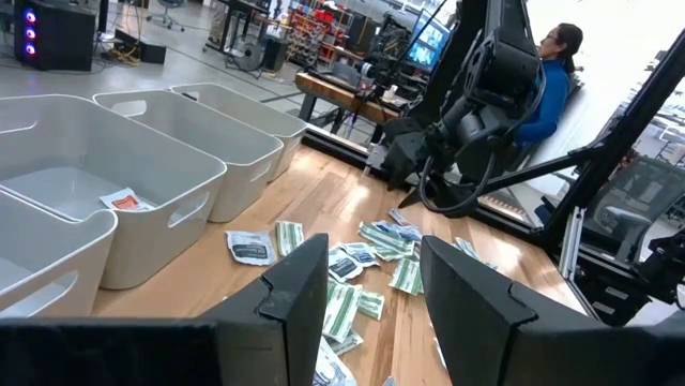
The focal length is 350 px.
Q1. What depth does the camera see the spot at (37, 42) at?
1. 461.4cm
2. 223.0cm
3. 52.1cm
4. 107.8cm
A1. 2

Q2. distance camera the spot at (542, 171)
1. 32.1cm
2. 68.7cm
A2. 2

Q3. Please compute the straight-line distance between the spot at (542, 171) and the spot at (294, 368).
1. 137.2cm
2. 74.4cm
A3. 2

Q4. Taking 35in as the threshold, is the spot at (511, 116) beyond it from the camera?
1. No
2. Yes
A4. 1

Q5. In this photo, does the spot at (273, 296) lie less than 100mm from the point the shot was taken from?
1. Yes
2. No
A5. 1

